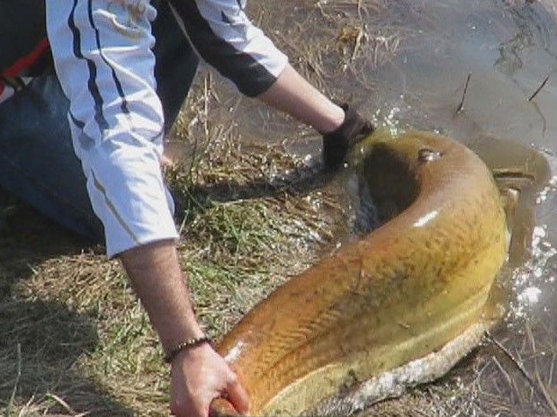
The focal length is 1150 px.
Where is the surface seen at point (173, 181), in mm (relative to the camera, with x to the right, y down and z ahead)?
(-382, -96, 4172)

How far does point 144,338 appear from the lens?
3380 millimetres

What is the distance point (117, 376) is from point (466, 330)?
1.22m

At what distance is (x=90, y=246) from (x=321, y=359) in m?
0.93

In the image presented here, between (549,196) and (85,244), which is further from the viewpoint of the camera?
(549,196)

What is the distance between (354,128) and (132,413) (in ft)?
6.04

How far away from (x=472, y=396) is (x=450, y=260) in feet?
1.48

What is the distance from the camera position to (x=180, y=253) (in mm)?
3843

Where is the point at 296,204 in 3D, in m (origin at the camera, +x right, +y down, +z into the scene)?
(0.07, -0.02, 4.32)

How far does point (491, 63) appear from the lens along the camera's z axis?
5444mm

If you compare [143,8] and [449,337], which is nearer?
[143,8]

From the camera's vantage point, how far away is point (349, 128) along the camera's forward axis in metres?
4.50

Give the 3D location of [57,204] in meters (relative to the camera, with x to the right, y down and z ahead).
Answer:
(-0.72, -0.01, 3.75)

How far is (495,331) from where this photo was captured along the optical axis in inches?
152

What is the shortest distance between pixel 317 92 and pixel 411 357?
1.32 metres

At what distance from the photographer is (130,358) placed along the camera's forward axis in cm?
328

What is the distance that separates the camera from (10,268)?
3568 millimetres

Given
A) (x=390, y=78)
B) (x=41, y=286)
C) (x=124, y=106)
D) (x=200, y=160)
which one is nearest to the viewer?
(x=124, y=106)

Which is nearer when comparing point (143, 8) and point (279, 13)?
point (143, 8)

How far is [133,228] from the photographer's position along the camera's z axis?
282 centimetres

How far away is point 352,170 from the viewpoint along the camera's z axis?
4526 millimetres

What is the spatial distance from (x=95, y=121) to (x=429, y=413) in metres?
1.34

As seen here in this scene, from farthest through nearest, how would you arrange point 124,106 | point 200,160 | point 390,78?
point 390,78
point 200,160
point 124,106
